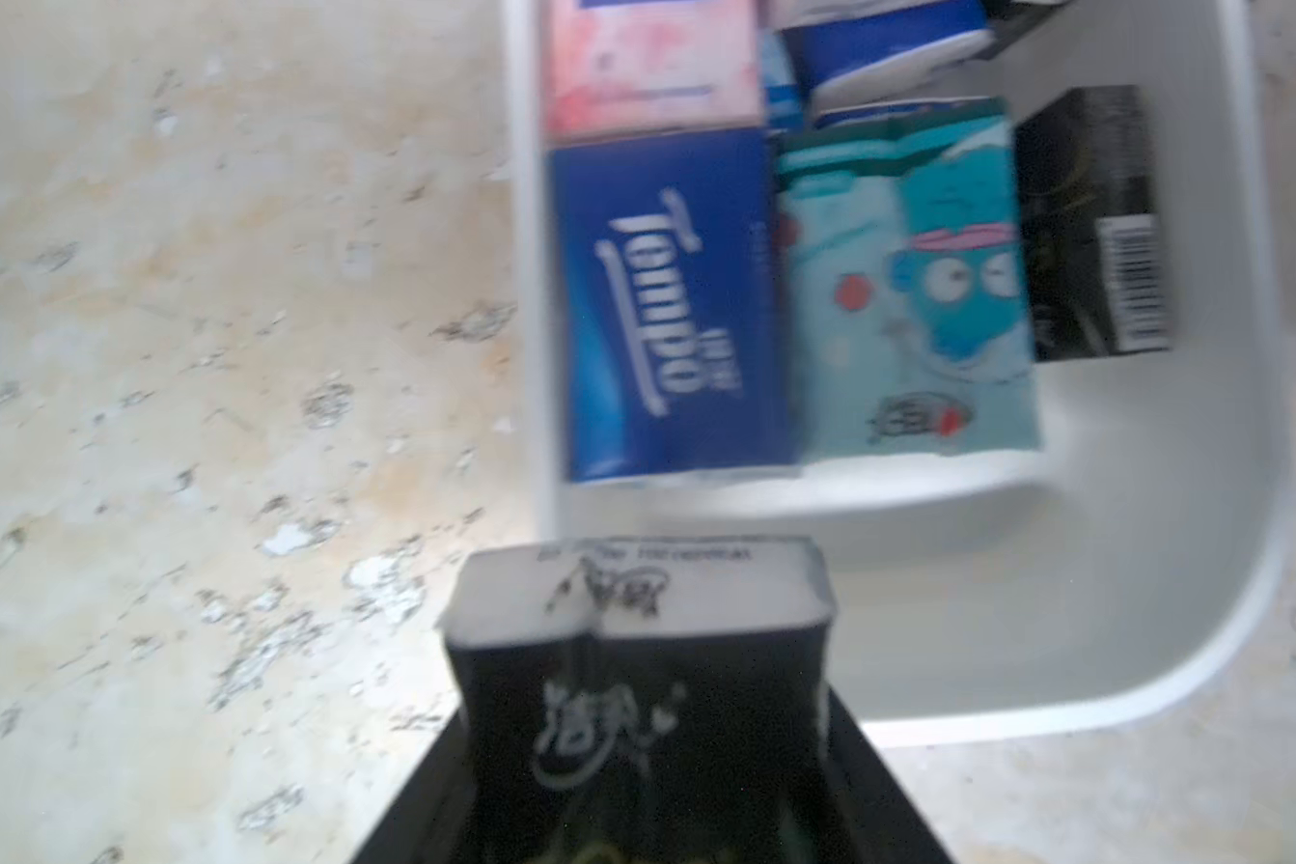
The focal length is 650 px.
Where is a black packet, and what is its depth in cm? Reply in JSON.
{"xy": [1081, 144], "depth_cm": 15.7}
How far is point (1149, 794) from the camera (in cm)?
19.9
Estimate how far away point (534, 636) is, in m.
0.068
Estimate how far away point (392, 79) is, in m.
0.209
